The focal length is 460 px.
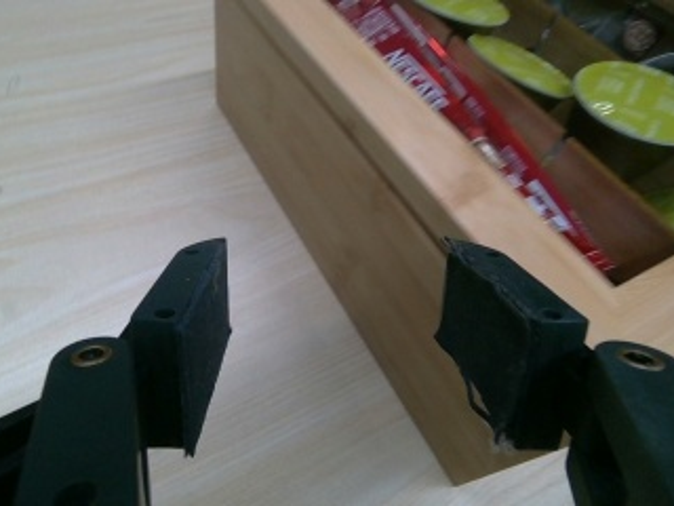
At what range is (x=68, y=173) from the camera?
216mm

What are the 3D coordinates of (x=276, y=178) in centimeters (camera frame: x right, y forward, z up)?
(-2.9, 22.1, 3.6)

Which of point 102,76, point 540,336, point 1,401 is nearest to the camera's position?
point 540,336

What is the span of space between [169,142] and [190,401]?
199 mm

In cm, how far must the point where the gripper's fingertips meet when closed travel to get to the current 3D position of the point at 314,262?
10.1

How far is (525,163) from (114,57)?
246mm

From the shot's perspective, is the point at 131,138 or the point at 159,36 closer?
the point at 131,138

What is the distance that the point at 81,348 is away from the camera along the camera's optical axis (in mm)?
66

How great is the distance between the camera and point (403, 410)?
182 mm

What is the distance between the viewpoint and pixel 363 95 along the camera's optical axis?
149 mm

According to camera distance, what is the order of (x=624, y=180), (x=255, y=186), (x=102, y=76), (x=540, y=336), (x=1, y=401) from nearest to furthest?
(x=540, y=336) → (x=1, y=401) → (x=624, y=180) → (x=255, y=186) → (x=102, y=76)

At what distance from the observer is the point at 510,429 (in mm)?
79

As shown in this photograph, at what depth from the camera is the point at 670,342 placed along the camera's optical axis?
0.115m

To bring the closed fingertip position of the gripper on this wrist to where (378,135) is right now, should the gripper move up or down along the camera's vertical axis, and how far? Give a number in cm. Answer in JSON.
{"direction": "up", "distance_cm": 4.3}

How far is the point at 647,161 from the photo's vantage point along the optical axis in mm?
188

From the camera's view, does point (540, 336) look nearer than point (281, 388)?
Yes

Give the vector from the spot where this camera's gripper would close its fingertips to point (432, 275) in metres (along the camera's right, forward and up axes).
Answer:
(0.028, 0.025, 0.001)

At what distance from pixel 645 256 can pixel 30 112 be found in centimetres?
29.0

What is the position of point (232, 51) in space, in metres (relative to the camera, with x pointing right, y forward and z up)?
(-0.051, 0.218, 0.098)

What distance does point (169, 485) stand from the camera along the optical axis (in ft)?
0.495

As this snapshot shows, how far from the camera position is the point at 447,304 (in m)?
0.100

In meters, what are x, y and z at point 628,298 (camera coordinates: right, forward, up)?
(0.073, 0.121, -0.011)

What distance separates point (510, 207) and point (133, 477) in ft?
0.380

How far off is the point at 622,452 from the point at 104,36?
0.335 meters

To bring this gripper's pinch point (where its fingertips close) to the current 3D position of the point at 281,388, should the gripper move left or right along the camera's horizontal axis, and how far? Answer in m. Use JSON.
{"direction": "left", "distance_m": 0.022}

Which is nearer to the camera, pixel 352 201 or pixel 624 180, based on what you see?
pixel 352 201

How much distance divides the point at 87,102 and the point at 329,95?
0.551ft
